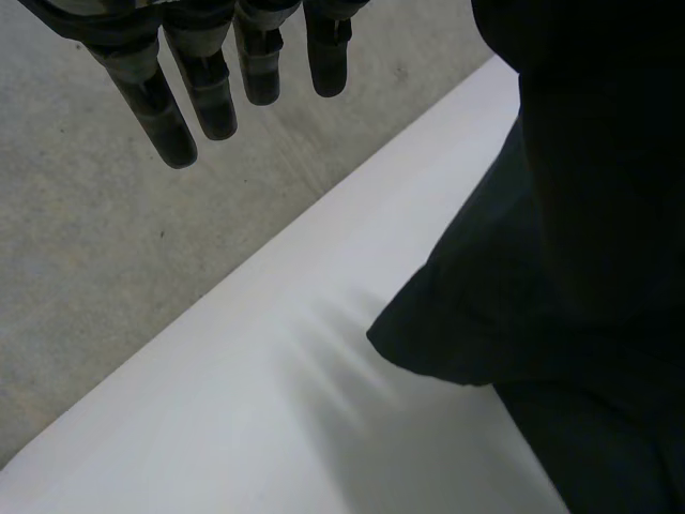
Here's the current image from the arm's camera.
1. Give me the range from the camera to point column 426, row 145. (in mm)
555 mm
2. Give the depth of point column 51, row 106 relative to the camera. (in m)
0.465 m
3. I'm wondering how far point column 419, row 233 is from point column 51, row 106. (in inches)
16.9 in
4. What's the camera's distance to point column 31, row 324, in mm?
503 mm
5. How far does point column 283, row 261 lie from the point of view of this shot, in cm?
51.5 cm
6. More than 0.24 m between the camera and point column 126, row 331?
Yes
